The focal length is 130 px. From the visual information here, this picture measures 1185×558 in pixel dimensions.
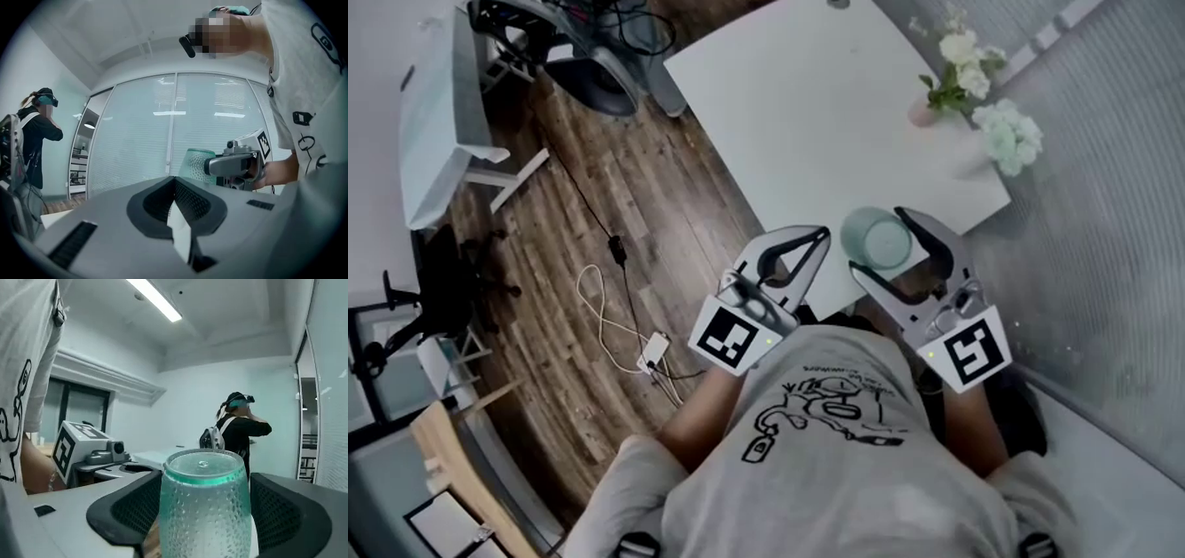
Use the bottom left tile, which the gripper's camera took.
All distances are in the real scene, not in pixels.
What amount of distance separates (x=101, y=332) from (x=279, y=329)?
11.262 feet

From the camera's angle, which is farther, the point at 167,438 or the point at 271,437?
the point at 167,438

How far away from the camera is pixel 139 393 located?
327.4cm

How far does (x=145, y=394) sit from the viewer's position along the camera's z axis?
11.067 ft

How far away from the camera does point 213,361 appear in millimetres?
2521

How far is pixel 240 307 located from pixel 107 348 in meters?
2.729

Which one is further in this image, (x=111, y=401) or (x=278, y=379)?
(x=111, y=401)

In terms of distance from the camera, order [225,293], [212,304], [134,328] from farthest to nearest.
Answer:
[134,328] > [212,304] > [225,293]

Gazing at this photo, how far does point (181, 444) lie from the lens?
2.809 metres

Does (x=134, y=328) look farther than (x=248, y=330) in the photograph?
Yes

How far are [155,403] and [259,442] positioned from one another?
97.64 inches

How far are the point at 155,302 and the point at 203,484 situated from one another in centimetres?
220.2

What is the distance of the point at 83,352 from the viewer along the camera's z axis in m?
2.153

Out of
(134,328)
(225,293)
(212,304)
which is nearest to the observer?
(225,293)

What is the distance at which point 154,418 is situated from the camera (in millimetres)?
3357

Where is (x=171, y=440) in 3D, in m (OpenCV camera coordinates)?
(-0.073, 0.475, 2.981)

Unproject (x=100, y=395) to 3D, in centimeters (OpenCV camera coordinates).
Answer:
(-159.9, -46.4, 285.3)

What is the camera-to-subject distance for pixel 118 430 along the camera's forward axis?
2.897 meters

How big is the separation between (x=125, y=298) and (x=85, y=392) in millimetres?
1977

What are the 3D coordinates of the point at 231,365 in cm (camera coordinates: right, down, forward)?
(105.4, -100.2, 227.0)

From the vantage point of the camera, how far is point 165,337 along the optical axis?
307.4cm

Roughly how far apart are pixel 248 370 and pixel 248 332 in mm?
865

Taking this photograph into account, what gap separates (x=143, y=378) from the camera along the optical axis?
2.755 meters
